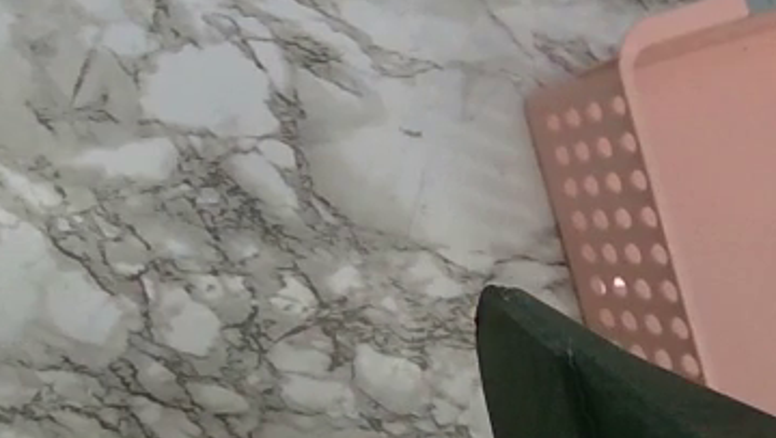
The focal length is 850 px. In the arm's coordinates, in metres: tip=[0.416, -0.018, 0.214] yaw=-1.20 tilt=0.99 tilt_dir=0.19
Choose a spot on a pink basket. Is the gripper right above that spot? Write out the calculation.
Pink basket: pixel (749, 173)
Spot straight below the gripper: (123, 292)
Offset right in the picture ≈ 0.309 m
Offset up in the picture ≈ 0.055 m
Picture right, in the arm's axes = (cos(yaw), sin(yaw)) = (cos(-1.20), sin(-1.20)) = (0.362, -0.932)
Picture up, in the arm's axes = (-sin(yaw), cos(yaw)) = (0.932, 0.362)
Move = offset right · picture right + offset up · picture up = 0.309 · (0.362, -0.932) + 0.055 · (0.932, 0.362) = (0.163, -0.268) m
Target = tip + move = (0.416, -0.018) + (0.163, -0.268) = (0.579, -0.286) m
Distance to move = √(0.163² + (-0.268)²) = 0.314 m
Lined up (within 0.02 m)? 0.314 ≥ 0.02, so no
